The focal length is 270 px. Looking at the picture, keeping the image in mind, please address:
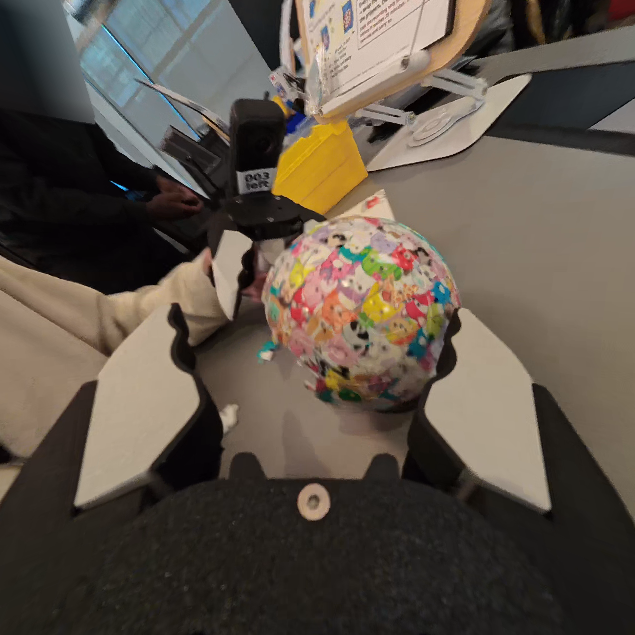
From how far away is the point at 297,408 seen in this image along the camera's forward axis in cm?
26.0

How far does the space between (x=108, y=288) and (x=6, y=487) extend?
2.378ft

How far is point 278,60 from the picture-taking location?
2.919 metres

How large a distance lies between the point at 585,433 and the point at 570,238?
148mm

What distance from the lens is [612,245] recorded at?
0.182 meters

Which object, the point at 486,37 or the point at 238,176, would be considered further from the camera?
the point at 486,37

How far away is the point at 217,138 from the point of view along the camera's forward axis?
198.3 cm

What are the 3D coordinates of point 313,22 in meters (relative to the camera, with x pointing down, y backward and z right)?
(-0.461, -0.416, -0.006)

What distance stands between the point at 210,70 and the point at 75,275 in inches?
187.68

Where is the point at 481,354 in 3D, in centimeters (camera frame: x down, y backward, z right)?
(1.2, -8.9, 5.5)

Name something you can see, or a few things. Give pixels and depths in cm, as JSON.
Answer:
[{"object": "wooden board", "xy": [463, 38], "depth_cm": 25.8}]

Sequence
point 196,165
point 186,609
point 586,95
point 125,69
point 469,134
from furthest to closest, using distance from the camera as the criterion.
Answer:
point 125,69
point 196,165
point 469,134
point 586,95
point 186,609

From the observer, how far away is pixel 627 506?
0.116 metres

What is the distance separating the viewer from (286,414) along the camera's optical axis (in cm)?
26.4

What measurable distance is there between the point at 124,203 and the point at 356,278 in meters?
0.906

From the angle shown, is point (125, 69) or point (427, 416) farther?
point (125, 69)

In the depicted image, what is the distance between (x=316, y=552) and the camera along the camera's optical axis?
4.3 cm

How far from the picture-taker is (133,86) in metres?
3.970
